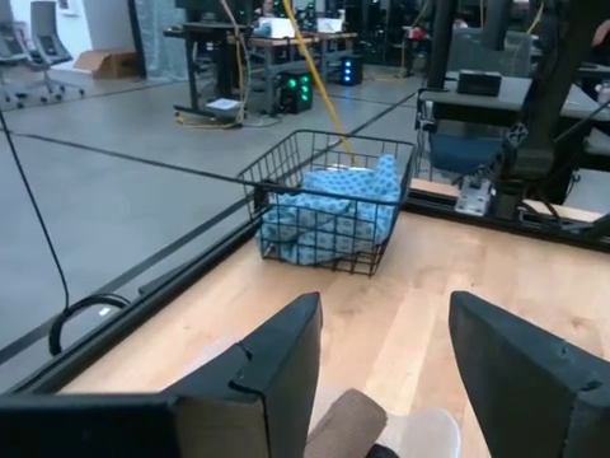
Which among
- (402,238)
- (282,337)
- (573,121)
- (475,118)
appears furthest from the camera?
(475,118)

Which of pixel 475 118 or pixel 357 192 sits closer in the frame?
pixel 357 192

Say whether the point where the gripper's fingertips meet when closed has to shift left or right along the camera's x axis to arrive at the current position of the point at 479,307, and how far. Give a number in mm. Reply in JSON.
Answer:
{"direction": "right", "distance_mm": 18}

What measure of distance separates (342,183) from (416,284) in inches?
8.71

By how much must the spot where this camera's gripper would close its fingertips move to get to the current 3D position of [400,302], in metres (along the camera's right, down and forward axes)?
(0.099, 0.072, 0.400)

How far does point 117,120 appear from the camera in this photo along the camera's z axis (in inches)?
174.20

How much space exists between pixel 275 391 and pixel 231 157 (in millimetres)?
3583

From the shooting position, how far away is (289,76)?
15.548 feet

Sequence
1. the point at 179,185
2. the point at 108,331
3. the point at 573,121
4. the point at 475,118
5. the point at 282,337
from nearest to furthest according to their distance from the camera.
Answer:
the point at 282,337 → the point at 108,331 → the point at 573,121 → the point at 475,118 → the point at 179,185

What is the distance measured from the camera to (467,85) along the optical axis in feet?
3.437

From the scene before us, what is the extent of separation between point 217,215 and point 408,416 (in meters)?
2.325

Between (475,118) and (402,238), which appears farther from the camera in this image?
(475,118)

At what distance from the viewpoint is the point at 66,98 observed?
5154 millimetres

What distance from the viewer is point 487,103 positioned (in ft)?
3.263

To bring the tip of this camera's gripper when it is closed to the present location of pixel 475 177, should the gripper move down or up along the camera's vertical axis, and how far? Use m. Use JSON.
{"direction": "up", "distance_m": 0.126}

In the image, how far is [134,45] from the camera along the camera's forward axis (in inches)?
228.33

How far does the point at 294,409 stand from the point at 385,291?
0.467 m

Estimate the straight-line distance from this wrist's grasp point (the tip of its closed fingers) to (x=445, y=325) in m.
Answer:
0.399

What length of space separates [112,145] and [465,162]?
303.0 cm

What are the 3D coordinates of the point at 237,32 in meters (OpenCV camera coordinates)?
(-0.640, -1.884, 4.044)

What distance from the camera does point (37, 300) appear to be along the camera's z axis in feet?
6.158

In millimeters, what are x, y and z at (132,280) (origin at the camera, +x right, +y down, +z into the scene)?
(-791, 240, 1997)

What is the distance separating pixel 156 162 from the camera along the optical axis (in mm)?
3404

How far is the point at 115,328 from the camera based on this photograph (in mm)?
449

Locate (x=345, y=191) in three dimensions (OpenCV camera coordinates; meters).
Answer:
(0.067, -0.061, 0.672)

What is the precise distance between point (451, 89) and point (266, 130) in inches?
131.22

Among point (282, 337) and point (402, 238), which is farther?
point (402, 238)
